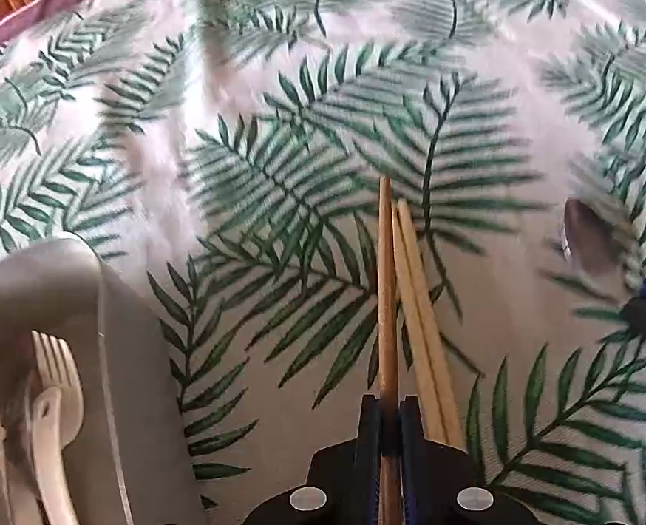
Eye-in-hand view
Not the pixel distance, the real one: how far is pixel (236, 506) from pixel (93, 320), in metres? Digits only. 0.096
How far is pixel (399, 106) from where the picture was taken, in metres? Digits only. 0.231
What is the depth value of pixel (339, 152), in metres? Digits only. 0.218
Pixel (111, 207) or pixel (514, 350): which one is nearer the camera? pixel (514, 350)
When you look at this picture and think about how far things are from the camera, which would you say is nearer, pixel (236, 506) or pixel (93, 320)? pixel (236, 506)
